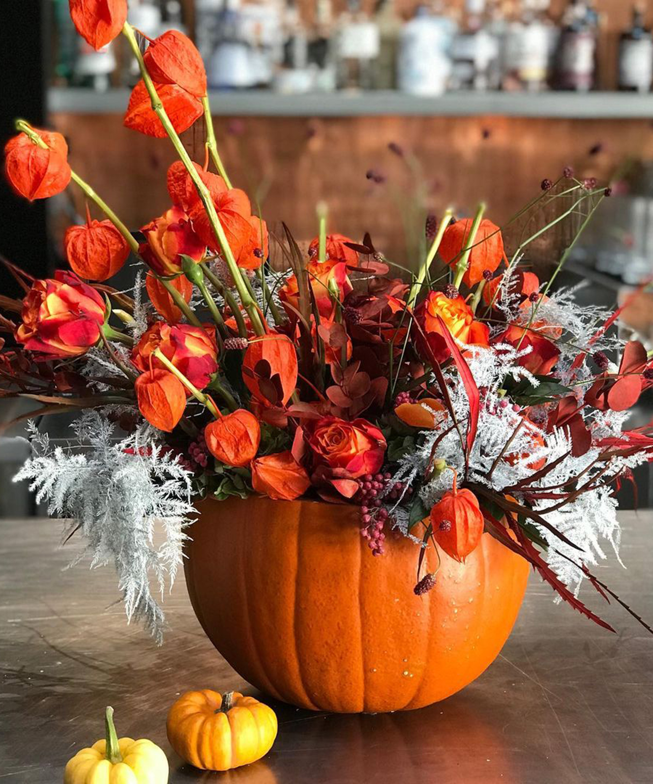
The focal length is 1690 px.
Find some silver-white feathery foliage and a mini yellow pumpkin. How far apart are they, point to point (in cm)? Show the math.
Silver-white feathery foliage: at (522, 463), depth ≈ 130.8 cm
Mini yellow pumpkin: at (220, 729), depth ≈ 131.4 cm
Gap in the image plane ≈ 31.3 cm
Depth gap = 131.4 − 130.8 = 0.6 cm
Straight-line distance = √(gap in the image plane² + depth gap²) = √(31.3² + 0.6²) = 31.3 cm
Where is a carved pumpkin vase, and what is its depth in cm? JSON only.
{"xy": [345, 607], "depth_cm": 133.5}
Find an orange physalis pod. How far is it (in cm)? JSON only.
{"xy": [457, 523], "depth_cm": 121.4}
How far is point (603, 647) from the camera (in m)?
1.58
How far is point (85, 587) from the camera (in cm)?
179.6
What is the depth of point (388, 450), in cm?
130.7
